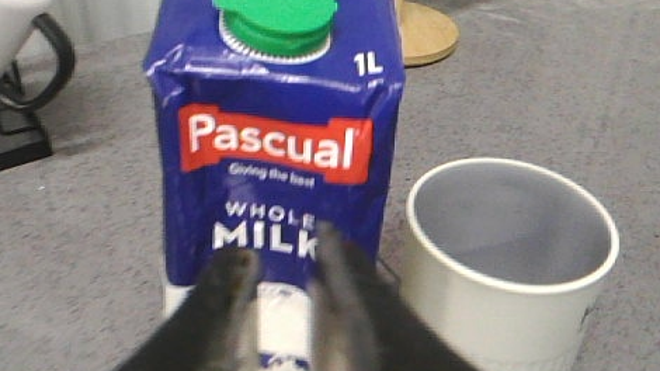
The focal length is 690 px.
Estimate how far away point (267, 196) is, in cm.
20.5
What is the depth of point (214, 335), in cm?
8.5
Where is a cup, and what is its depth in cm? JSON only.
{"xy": [510, 245], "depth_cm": 31.7}
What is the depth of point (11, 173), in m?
0.469
